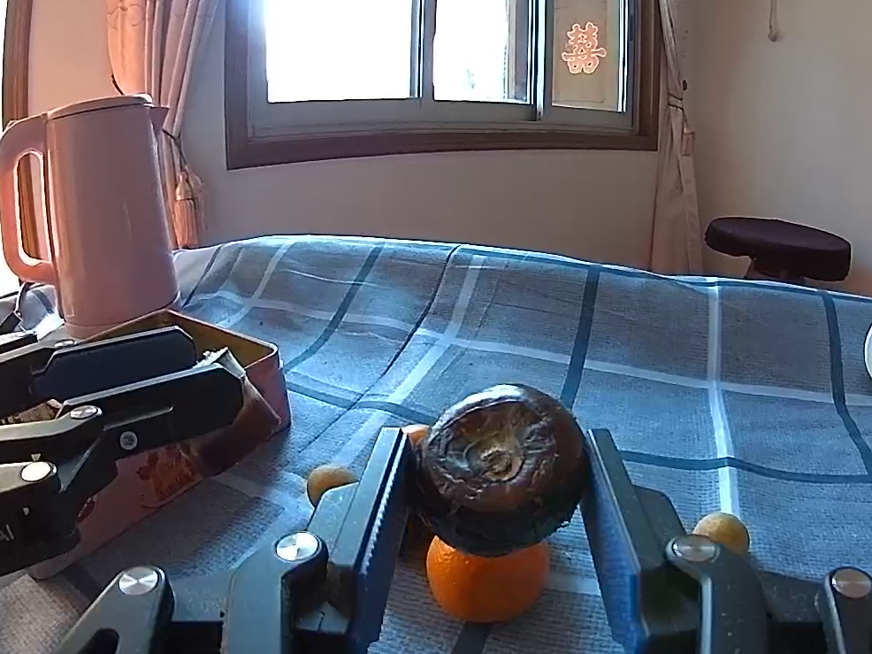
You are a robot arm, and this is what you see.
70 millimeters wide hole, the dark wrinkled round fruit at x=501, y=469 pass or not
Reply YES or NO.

YES.

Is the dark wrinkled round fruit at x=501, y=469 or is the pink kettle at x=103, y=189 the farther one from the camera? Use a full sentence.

In this photo, of the dark wrinkled round fruit at x=501, y=469 and the pink kettle at x=103, y=189, the more distant one is the pink kettle.

